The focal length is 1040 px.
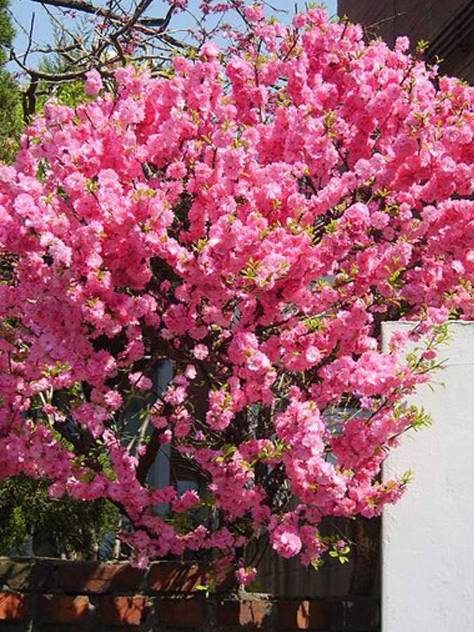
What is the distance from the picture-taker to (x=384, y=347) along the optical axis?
430cm

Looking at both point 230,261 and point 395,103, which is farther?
point 395,103

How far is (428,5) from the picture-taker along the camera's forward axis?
9567mm

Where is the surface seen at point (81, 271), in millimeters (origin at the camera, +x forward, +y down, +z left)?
(4202, -181, 632)

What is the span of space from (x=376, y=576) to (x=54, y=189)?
7.14ft

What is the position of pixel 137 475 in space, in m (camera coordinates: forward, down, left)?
(4.87, 0.75, 0.46)

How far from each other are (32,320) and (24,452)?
1.84 feet

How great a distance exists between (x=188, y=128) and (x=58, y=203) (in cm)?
73

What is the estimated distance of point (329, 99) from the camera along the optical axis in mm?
5225

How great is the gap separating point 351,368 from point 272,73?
173 centimetres

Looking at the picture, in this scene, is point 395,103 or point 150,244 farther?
point 395,103

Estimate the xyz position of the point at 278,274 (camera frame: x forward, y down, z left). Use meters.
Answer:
(4.10, -0.16, -0.16)

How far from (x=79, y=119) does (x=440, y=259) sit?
71.5 inches

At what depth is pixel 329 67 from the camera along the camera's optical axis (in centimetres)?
536

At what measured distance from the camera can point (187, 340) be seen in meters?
4.60

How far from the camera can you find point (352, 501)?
13.5ft

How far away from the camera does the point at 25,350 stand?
4.62 meters

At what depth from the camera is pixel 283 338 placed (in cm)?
432

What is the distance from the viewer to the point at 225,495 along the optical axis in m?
4.27

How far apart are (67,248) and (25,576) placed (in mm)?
1364

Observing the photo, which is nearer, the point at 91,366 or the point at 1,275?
the point at 91,366
